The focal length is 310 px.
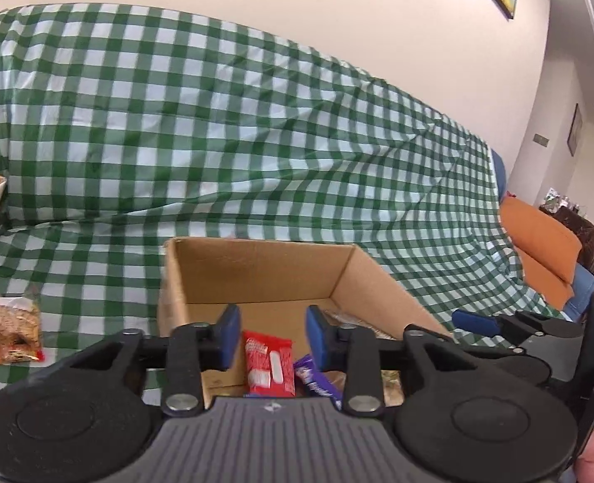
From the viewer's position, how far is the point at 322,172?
0.667 m

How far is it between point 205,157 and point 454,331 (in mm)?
612

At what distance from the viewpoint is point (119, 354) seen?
7.3 cm

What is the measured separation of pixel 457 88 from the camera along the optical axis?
3.450 ft

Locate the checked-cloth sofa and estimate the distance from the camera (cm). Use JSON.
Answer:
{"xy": [241, 146], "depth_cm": 56.1}

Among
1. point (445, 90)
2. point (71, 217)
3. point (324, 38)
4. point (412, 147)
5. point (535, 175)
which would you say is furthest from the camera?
point (535, 175)

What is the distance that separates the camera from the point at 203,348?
0.306 ft

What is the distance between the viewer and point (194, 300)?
1.276 ft

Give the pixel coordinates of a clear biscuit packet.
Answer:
(12, 329)

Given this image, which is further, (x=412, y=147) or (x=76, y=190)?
(x=412, y=147)

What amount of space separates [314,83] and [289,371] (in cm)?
57.9

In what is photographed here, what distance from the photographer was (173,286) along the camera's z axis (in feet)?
0.870

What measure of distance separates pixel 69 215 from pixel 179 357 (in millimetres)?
511

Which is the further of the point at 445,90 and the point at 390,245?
the point at 445,90

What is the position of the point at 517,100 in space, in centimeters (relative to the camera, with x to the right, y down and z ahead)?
(136.1, -83.8, 137.9)

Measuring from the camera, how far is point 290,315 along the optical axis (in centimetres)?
43.8

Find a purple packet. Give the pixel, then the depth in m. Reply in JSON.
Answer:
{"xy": [317, 380], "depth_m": 0.320}

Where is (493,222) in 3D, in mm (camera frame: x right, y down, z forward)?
(838, -76, 1125)

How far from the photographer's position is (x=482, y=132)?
1287 mm

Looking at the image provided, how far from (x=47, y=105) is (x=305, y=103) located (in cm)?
50.6
